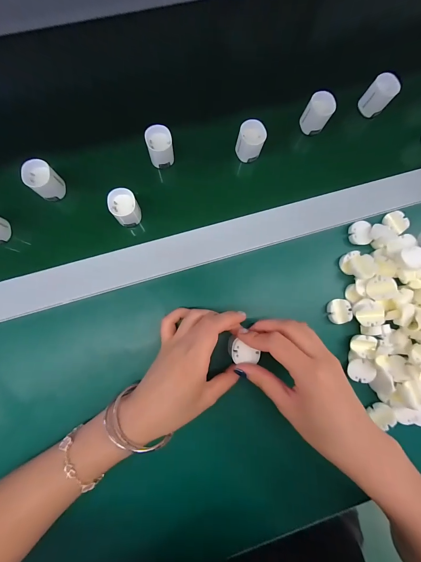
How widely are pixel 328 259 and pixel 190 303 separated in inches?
6.78

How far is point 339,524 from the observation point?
0.323 metres

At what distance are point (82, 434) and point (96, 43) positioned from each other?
687 mm

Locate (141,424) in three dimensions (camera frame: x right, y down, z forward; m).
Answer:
(-0.061, 0.126, 0.230)

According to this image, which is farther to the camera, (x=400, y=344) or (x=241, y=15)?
(x=241, y=15)

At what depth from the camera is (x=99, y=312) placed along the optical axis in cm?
28.6

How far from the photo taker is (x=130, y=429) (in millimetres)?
229

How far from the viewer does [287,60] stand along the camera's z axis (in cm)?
94.7

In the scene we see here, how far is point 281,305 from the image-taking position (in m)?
0.315

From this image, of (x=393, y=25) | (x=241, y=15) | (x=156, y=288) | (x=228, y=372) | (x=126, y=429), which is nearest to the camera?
(x=126, y=429)

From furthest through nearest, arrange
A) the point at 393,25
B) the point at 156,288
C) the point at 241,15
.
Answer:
1. the point at 241,15
2. the point at 393,25
3. the point at 156,288

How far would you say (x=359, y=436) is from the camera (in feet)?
0.680

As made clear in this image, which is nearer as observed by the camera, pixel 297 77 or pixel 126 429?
pixel 126 429

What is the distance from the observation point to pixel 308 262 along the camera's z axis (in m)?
0.311

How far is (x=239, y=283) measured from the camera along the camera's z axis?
0.326m

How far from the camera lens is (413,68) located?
76.3 centimetres

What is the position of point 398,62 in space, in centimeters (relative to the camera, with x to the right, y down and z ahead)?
(56.1, -65.1, 78.1)

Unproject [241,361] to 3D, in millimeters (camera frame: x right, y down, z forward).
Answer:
(30, 77, 250)

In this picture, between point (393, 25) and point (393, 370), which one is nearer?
point (393, 370)

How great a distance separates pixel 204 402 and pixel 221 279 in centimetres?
14.3

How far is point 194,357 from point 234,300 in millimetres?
117

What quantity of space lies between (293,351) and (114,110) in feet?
2.218

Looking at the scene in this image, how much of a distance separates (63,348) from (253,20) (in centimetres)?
120.8
